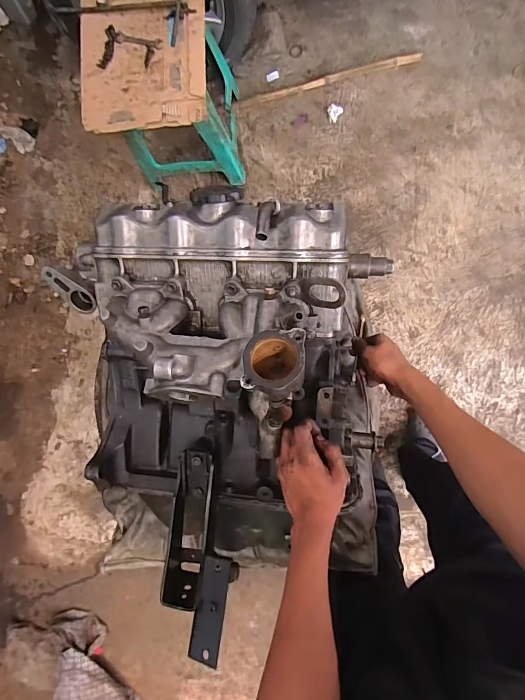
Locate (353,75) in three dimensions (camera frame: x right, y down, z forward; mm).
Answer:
(288, -867, 1247)

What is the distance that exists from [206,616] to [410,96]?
1.438 meters

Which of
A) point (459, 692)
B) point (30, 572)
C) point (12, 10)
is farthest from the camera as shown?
point (30, 572)

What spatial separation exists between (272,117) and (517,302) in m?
0.966

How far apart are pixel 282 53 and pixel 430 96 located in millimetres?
485

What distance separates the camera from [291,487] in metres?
0.463

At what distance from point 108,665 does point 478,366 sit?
152.1 cm

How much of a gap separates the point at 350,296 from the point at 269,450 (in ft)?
1.160

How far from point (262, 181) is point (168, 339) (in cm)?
101.4

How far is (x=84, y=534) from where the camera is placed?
1289 mm

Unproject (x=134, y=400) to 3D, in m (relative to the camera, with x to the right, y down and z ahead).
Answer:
(-0.183, 0.073, 0.541)

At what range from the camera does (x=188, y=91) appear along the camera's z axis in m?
0.836

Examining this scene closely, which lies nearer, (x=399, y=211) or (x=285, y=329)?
(x=285, y=329)

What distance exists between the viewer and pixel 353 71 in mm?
1250

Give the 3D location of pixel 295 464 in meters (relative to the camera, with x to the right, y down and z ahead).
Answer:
(0.039, 0.137, 0.454)

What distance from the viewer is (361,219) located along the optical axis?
4.067ft

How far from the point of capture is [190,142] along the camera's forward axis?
1.345 meters

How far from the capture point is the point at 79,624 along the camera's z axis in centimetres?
122.7

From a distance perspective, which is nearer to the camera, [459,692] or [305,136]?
[459,692]

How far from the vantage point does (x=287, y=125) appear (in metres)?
1.280

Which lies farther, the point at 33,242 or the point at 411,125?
the point at 33,242

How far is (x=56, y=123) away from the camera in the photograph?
134.2 centimetres

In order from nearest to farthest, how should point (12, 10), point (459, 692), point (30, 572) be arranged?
point (459, 692), point (12, 10), point (30, 572)
